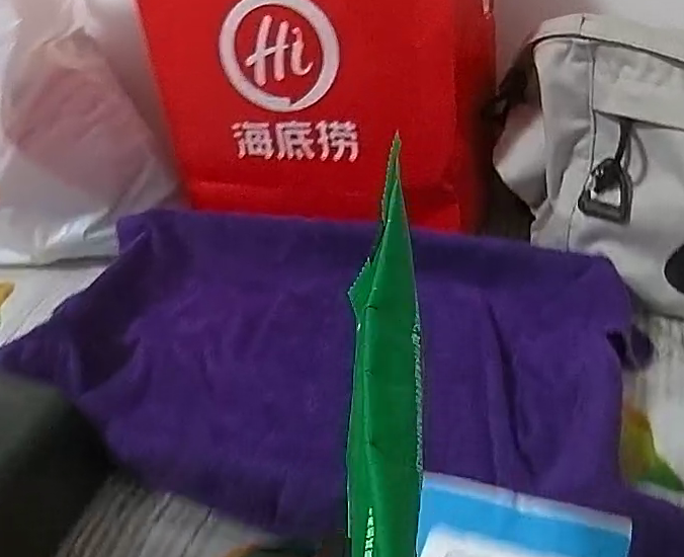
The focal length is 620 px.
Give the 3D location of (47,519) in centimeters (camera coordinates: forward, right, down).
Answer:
(26.9, -14.9, 11.4)

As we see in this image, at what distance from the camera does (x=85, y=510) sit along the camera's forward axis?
29.6cm

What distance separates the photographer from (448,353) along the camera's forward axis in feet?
1.174

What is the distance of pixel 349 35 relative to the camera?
0.371 metres

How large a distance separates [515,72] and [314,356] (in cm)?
25.0

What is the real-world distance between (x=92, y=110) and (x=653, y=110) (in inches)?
15.68

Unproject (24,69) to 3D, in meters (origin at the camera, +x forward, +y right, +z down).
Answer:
(0.403, -0.232, -0.164)

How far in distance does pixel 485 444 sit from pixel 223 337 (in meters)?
0.185

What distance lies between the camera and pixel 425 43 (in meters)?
0.358

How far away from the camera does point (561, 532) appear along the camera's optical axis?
19.4 centimetres

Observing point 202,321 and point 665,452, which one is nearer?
point 665,452

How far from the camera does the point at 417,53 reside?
1.192 ft

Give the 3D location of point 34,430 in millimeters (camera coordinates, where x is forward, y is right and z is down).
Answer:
(268, -149, 68)

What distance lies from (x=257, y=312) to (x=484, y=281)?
151 mm

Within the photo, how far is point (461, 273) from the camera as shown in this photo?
405mm

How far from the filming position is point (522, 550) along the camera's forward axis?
190 millimetres

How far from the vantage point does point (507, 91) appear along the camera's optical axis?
1.425 feet

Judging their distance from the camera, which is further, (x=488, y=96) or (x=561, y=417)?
(x=488, y=96)

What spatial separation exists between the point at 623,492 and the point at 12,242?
0.494m

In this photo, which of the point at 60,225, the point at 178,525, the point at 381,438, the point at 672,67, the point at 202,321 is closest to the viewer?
the point at 381,438

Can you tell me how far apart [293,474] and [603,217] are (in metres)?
0.241

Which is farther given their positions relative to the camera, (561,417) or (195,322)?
(195,322)

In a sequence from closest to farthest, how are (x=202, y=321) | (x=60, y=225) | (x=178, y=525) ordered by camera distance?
(x=178, y=525)
(x=202, y=321)
(x=60, y=225)
